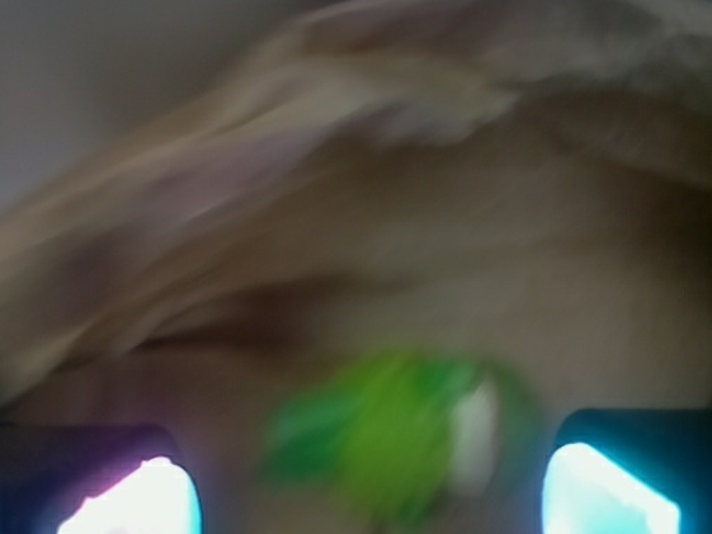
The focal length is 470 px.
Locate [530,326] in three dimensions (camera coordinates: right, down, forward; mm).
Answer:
(52, 18, 139)

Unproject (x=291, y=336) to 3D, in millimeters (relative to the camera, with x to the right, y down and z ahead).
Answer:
(-21, 23, 151)

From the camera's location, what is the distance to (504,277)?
14.2cm

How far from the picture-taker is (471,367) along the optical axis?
140mm

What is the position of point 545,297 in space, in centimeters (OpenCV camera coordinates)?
(5.7, 0.9, 13.9)

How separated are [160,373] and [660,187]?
17.0cm

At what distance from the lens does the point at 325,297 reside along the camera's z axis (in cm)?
15.0

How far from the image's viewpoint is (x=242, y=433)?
15.0 centimetres

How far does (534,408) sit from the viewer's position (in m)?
0.136

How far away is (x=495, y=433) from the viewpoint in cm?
13.7

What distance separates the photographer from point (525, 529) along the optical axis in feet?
0.432

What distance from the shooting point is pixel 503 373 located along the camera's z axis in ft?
0.455

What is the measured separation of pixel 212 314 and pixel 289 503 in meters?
0.068

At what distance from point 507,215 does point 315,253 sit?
61 mm

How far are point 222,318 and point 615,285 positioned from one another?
0.405 feet

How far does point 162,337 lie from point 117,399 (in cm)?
2.7

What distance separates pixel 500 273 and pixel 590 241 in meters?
0.028

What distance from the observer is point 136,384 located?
15.6 centimetres
